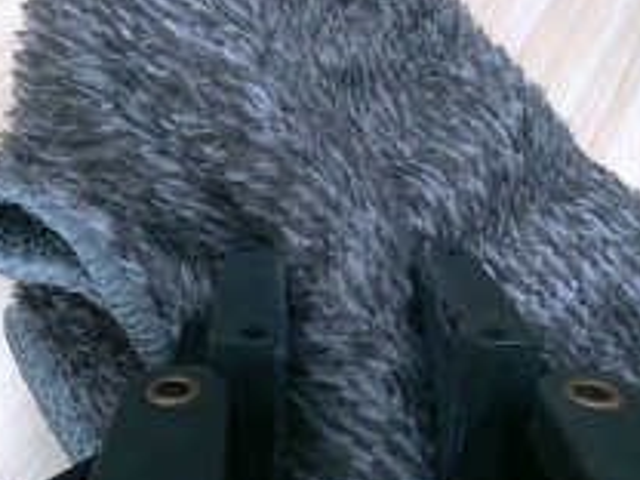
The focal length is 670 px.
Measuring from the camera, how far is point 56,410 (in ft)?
0.35

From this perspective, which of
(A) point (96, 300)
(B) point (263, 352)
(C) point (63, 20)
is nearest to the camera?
(B) point (263, 352)

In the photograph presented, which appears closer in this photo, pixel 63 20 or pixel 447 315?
pixel 447 315

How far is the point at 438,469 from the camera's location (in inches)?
3.49

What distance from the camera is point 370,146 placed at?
123mm

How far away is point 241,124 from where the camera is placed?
0.11 metres

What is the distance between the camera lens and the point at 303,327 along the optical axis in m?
0.10

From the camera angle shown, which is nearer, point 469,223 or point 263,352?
point 263,352

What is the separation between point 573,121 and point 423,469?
125mm

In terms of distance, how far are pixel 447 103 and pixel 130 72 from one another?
64 millimetres

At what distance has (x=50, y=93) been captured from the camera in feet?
0.39

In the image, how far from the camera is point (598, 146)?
7.04 inches

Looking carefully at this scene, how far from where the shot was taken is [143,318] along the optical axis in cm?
9.7

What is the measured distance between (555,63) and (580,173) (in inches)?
2.54

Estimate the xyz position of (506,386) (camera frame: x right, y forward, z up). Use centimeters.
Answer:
(2.2, 7.8, -1.7)

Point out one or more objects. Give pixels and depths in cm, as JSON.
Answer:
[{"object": "grey fuzzy cloth", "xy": [373, 195], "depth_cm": 11.3}]

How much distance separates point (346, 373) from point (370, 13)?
0.310ft

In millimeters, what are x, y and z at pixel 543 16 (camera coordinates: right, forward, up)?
(64, 199, 65)
